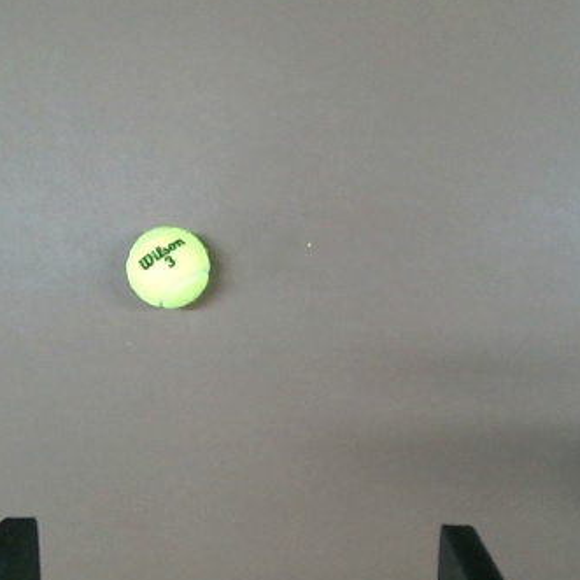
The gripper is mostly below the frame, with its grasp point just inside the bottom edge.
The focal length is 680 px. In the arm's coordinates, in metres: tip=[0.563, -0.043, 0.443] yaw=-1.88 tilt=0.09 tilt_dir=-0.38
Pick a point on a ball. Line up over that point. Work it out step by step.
Ball: at (169, 261)
Where the gripper would land: (269, 376)
Gap right in the picture ≈ -0.078 m
Gap up in the picture ≈ 0.100 m
Picture right, in the arm's axes = (cos(yaw), sin(yaw)) = (cos(-1.88), sin(-1.88)) = (-0.304, -0.953)
Picture up, in the arm's axes = (-sin(yaw), cos(yaw)) = (0.953, -0.304)
Move = gap right * picture right + gap up * picture up = -0.078 * (-0.304, -0.953) + 0.100 * (0.953, -0.304) = (0.119, 0.044) m
New position = tip + move = (0.563, -0.043) + (0.119, 0.044) = (0.682, 0.001) m
Length of the move = sqrt(0.119^2 + 0.044^2) = 0.127 m
Lined up already (within 0.02 m)? 0.127 >= 0.02, so no
